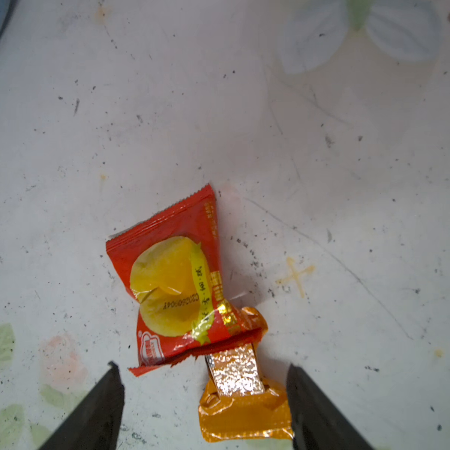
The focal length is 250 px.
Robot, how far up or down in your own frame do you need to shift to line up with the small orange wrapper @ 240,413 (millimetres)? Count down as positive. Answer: 87
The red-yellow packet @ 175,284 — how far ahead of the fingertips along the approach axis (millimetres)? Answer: 69
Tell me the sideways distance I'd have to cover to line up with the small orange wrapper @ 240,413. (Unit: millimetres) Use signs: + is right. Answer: 26
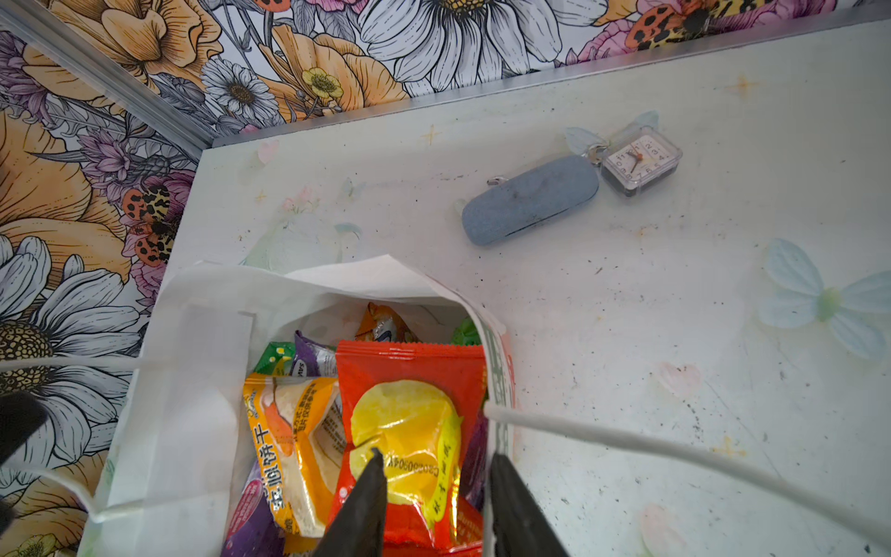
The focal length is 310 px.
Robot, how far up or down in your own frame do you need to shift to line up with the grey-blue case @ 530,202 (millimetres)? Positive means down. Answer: -15
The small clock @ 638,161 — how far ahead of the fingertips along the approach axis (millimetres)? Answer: 304
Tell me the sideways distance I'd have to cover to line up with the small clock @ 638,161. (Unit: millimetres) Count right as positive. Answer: 227
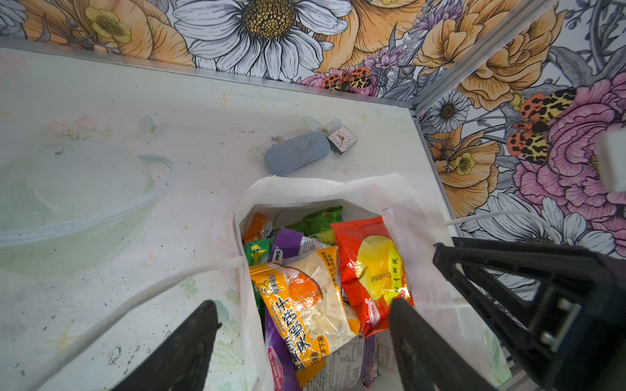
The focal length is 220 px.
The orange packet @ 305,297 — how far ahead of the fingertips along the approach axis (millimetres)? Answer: 62
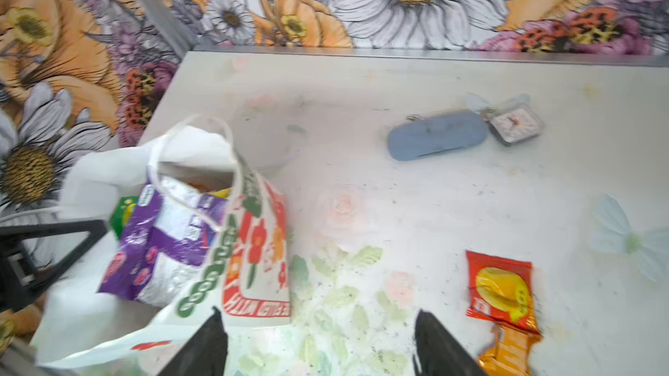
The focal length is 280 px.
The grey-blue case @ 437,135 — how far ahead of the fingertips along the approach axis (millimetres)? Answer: 371
